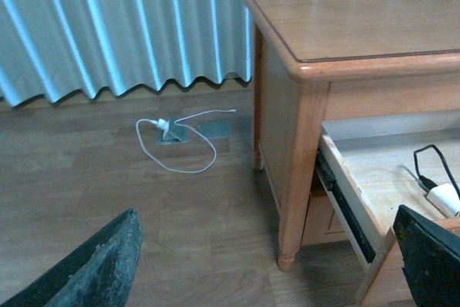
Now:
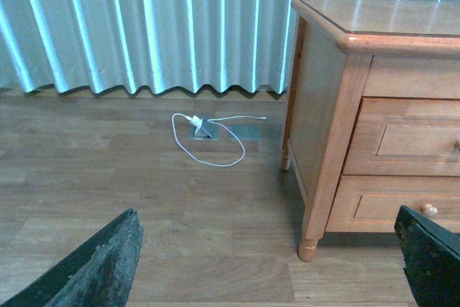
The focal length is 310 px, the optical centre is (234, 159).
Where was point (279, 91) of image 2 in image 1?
[246, 79]
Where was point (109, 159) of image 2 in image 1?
[75, 179]
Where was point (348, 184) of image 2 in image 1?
[319, 202]
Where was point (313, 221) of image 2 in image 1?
[288, 237]
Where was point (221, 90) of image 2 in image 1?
[186, 84]
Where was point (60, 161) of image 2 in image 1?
[21, 188]
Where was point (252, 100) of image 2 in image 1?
[219, 90]
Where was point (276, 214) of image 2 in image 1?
[254, 220]
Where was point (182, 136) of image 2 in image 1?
[150, 142]
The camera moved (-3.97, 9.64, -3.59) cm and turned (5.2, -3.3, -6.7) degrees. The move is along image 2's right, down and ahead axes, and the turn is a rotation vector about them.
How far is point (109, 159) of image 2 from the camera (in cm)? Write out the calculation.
Same point in image 1: (75, 179)
Lens distortion: small
Corrected for the turn = (75, 179) rotated by (-5.2, 3.3, 6.7) degrees = (93, 189)
Shift in y = 189 - 159 = 30 px
Pixels from centre = 189 - 159 = 30 px
Depth = (focal length * move down - pixels from centre * move ahead) / shift = (310 * 9.64 - 30 * (-3.59)) / 30 = (2988.4 - (-107.7)) / 30 = 3096.1 / 30 = 103.2 cm
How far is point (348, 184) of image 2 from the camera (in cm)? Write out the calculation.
Same point in image 1: (319, 202)
Lens distortion: small
Corrected for the turn = (319, 202) rotated by (-5.2, 3.3, 6.7) degrees = (333, 243)
Shift in y = 243 - 184 = 59 px
Pixels from centre = 243 - 159 = 84 px
Depth = (focal length * move down - pixels from centre * move ahead) / shift = (310 * 9.64 - 84 * (-3.59)) / 59 = (2988.4 - (-301.56)) / 59 = 3289.96 / 59 = 55.8 cm
